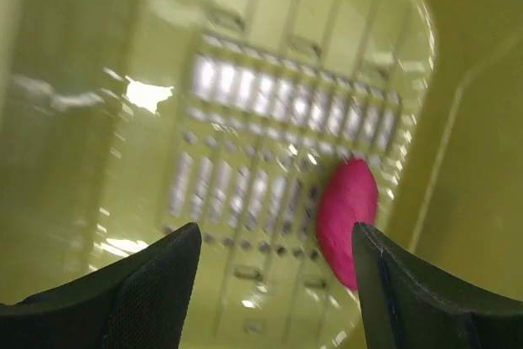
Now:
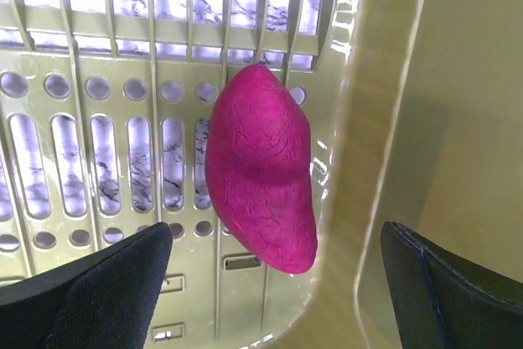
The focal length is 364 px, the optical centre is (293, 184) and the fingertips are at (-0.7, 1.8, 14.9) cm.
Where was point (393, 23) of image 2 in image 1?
[428, 147]
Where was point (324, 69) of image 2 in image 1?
[388, 170]
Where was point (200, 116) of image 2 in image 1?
[315, 184]
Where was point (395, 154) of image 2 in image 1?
[426, 219]
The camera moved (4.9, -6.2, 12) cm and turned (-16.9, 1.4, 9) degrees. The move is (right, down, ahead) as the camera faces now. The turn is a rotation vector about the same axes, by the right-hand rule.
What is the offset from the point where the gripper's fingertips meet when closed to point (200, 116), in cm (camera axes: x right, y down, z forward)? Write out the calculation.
Same point in image 1: (315, 184)
Lens distortion: small
With the camera's turn undone = (315, 184) rotated by (16.9, -1.4, -9) degrees = (298, 71)
Shift in x = 298 - 200 = 98 px
Pixels from centre = 298 - 293 = 5 px
Depth = (focal length · move right - pixels from centre · move ahead) / shift = (364 · 4.9 - 5 · 12) / 98 = (1783.6 - 60) / 98 = 1723.6 / 98 = 17.6 cm
Right of the camera = (x - centre x) · depth / focal length = (200 - 293) · 17.6 / 364 = -4.5 cm
Down from the camera = (y - centre y) · depth / focal length = (116 - 184) · 17.6 / 364 = -3.3 cm
From the fingertips = (right, down, depth) - fingertips = (-4.5, -3.3, 17.6) - (-0.7, 1.8, 14.9) = (-3.8, -5.1, 2.7) cm
Between the fingers? no
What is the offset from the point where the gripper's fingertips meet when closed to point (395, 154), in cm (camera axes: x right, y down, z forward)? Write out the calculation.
Same point in image 1: (426, 219)
Lens distortion: small
With the camera's turn undone = (426, 219) rotated by (16.9, -1.4, -9) degrees = (414, 90)
Shift in y = 90 - 154 = -64 px
Pixels from centre = 90 - 184 = -94 px
Depth = (focal length · move down - pixels from centre · move ahead) / shift = (364 · (-6.2) - (-94) · 12) / (-64) = (-2256.8 - (-1128)) / (-64) = -1128.8 / (-64) = 17.6 cm
Right of the camera = (x - centre x) · depth / focal length = (395 - 293) · 17.6 / 364 = 4.9 cm
Down from the camera = (y - centre y) · depth / focal length = (154 - 184) · 17.6 / 364 = -1.5 cm
From the fingertips = (right, down, depth) - fingertips = (4.9, -1.5, 17.6) - (-0.7, 1.8, 14.9) = (5.6, -3.3, 2.7) cm
Between the fingers? no
